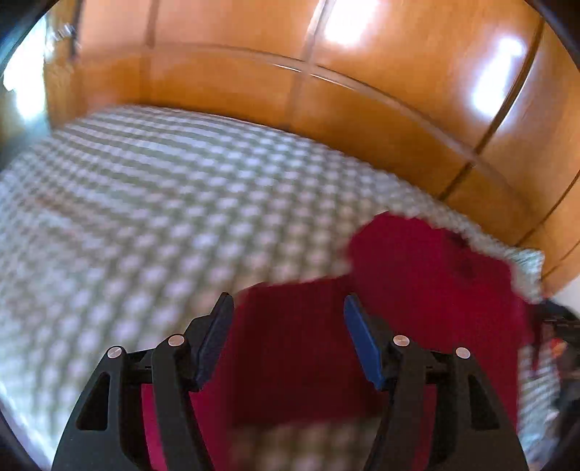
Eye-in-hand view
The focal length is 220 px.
Query: the depth at the spot at pixel (182, 160)?
A. 0.269 meters
B. 0.451 meters
C. 0.161 meters
Result: A
Query: Compare the depth of the spot at pixel (343, 228) and the spot at pixel (125, 281). Which is farther?
A. the spot at pixel (343, 228)
B. the spot at pixel (125, 281)
Result: A
Query: Estimate how far from the lens the spot at pixel (289, 184) is.
A. 1.423 meters
B. 0.300 meters
C. 3.101 meters
D. 0.653 meters
Result: B
Query: what's the real distance the spot at pixel (384, 90) to the spot at pixel (338, 238)
A. 0.209 meters
B. 0.325 meters
Result: B
Query: Judging from the image, how far is the spot at pixel (182, 160) from the spot at pixel (289, 184)?
A. 0.056 meters
B. 0.155 meters
C. 0.093 meters
Result: B
Query: I want to know how far the spot at pixel (338, 238) is from the camera.
A. 1.019 meters
B. 0.415 meters
C. 0.650 meters
D. 0.265 meters
Result: D
Query: Is the spot at pixel (384, 90) further away from the camera than the spot at pixel (280, 115)?
A. No
B. Yes
Result: A
Query: Tell me how far it is between the spot at pixel (125, 281) and the spot at pixel (280, 115).
A. 0.417 meters
B. 0.829 meters
Result: A
